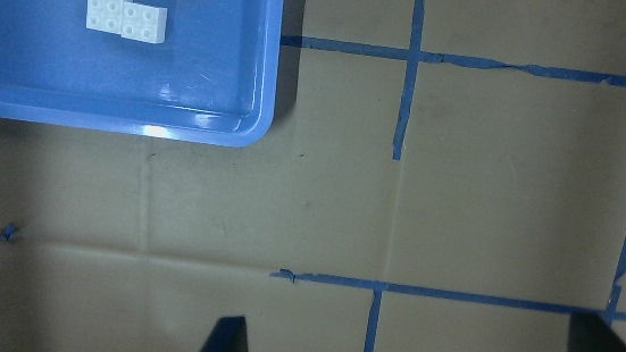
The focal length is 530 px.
Operator: how far is the block at (142,21) off the gripper centerline, left or right in millimeters? Just the number. Positive means right.
Robot: -213
Operator: tcp to the block at (142,21) along the approach axis, how far
Measure in millimeters. Just the number.
Robot: 327
